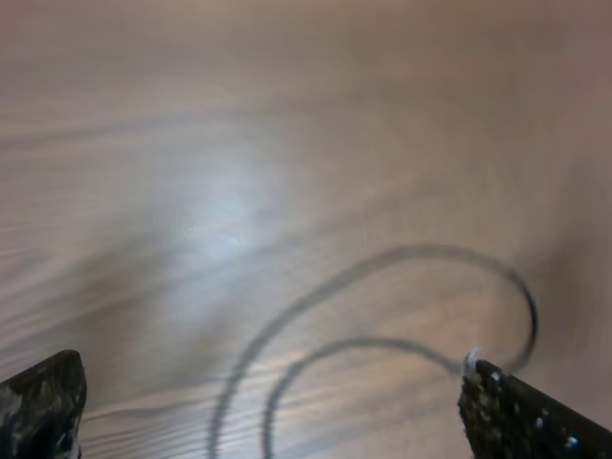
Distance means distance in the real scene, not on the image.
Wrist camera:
Judging from the image, how far is the spot at pixel [61, 286] from the spot at pixel [545, 181]? A rough figure will do.
~47 cm.
Judging from the image, how far is the spot at pixel [500, 176] from the spot at pixel [583, 165]? A rough figure will do.
~11 cm.
Judging from the image, how far is the spot at pixel [584, 69] from the spot at pixel [548, 22]? A rough figure will do.
~7 cm.
Depth to the spot at pixel [500, 176], please. A rough figure will do.
~43 cm.
What's the range from the camera to the spot at pixel [524, 295]? A rough figure will do.
~42 cm.
Say which is more distant from the camera: the spot at pixel [584, 69] or the spot at pixel [61, 286].
The spot at pixel [584, 69].
depth from camera for the spot at pixel [545, 181]
A rough figure will do.
~45 cm.
From this vantage point, how far off is the spot at pixel [548, 22]? A rough figure will do.
~48 cm.
